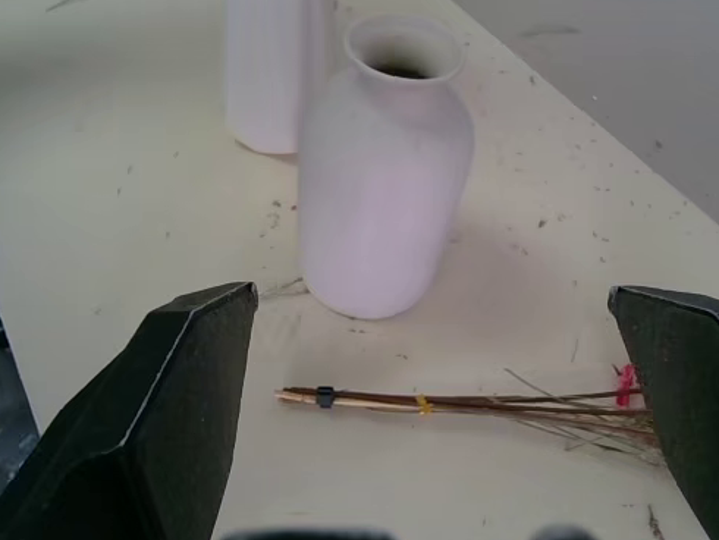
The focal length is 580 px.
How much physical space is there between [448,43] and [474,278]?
0.149m

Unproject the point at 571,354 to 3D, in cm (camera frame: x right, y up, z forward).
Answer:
(11.6, -4.6, 31.3)

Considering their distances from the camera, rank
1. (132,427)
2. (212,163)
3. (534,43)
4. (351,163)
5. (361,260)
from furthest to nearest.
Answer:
1. (534,43)
2. (212,163)
3. (361,260)
4. (351,163)
5. (132,427)

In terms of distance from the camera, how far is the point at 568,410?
0.278 meters

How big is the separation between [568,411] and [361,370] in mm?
102

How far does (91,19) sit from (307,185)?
11.55 inches

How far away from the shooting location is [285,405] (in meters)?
0.279

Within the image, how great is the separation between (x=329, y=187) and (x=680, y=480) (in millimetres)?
187

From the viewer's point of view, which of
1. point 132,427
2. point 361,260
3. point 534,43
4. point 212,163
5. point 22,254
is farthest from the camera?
point 534,43

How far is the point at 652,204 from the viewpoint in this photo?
0.392 meters

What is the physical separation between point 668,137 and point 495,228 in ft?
0.624

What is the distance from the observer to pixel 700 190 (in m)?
0.407

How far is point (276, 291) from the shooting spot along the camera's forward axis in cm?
31.6

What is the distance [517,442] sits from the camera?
0.281 m

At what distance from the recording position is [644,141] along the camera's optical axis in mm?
431

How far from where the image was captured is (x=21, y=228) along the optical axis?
1.054 ft

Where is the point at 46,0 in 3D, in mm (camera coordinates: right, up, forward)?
(-240, 207, 445)

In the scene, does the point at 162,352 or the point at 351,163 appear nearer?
the point at 162,352

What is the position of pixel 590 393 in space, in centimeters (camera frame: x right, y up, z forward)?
(12.0, -6.4, 29.7)

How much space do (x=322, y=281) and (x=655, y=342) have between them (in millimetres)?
218

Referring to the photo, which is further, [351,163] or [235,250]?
[235,250]

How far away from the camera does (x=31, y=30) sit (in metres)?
0.422

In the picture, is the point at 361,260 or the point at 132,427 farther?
the point at 361,260
